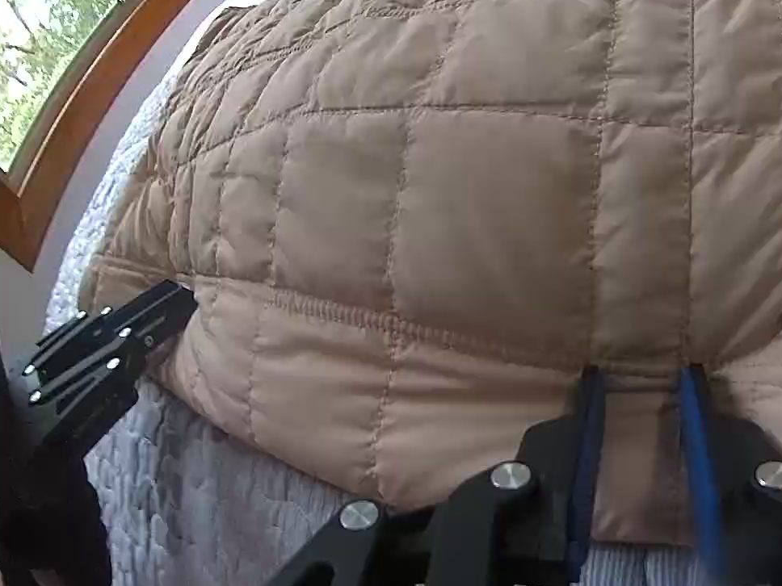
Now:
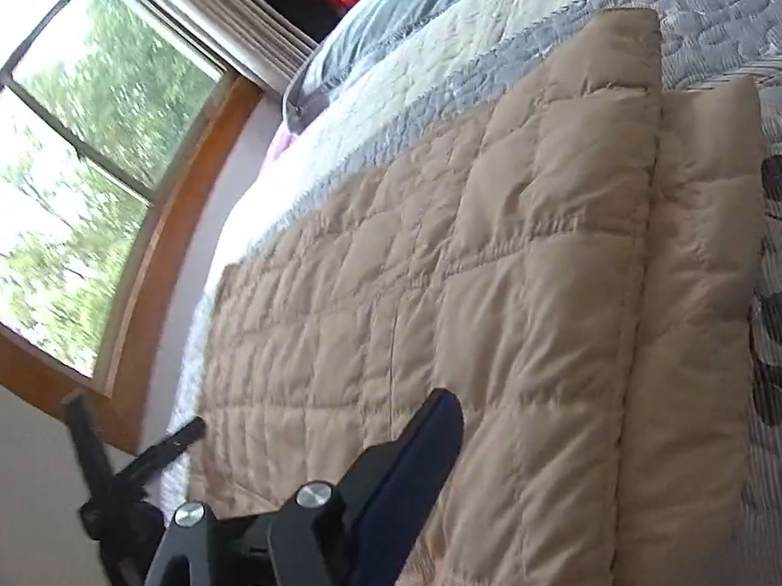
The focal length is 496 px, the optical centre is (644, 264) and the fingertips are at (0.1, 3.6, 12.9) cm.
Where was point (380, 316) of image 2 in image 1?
[647, 2]
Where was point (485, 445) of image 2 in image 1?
out of view
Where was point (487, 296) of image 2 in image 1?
out of view
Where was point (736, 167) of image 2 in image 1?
out of view
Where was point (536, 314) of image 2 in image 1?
out of view
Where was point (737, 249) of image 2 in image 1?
out of view
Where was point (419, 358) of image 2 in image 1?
[762, 60]
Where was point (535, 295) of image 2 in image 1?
out of view
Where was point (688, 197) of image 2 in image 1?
out of view
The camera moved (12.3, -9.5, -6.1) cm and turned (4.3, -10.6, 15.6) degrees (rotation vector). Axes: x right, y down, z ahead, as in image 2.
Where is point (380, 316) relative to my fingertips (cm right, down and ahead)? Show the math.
Same point in image 1: (647, 2)
Lens distortion: too large to triangulate
Depth ≈ 20.3 cm
Right of the camera ≈ -12.1 cm
Down from the camera ≈ 2.4 cm
Offset = (right, down, depth) - fingertips = (-12.1, 2.4, 20.3) - (0.1, 3.6, 12.9) = (-12.2, -1.2, 7.4) cm
Between the fingers? no
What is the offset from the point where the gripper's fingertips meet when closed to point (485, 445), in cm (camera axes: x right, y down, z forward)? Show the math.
Same point in image 1: out of view, so can't triangulate
Depth ≈ 14.3 cm
Right of the camera ≈ -5.0 cm
Down from the camera ≈ 5.7 cm
Offset = (right, down, depth) - fingertips = (-5.0, 5.7, 14.3) - (0.1, 3.6, 12.9) = (-5.1, 2.1, 1.4) cm
Between the fingers? no
